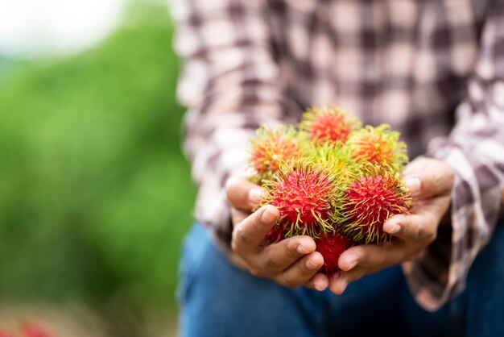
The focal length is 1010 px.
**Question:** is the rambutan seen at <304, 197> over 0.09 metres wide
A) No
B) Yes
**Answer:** A

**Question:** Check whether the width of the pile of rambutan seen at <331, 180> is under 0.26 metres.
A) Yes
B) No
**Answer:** A

